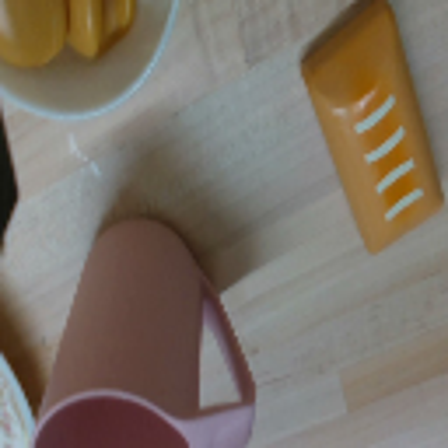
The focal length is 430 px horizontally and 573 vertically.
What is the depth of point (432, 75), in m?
0.233
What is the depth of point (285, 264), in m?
0.270
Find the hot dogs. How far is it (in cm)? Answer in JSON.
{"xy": [78, 26], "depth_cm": 19.2}
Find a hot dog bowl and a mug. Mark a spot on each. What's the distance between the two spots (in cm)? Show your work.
Hot dog bowl: pixel (78, 61), depth ≈ 19.8 cm
Mug: pixel (141, 341), depth ≈ 19.2 cm
Offset across the image ≈ 9.9 cm
Depth offset = 19.8 - 19.2 = 0.6 cm
Total distance = √(offset across the image² + depth offset²) = √(9.9² + 0.6²) = 9.9 cm
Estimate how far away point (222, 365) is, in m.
0.303
